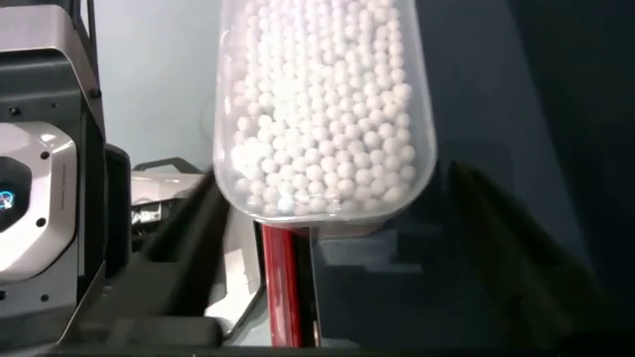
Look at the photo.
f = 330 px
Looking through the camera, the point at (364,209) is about 0.09 m away.
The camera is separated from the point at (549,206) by 0.16 m.
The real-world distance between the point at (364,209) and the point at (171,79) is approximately 1.15 m.
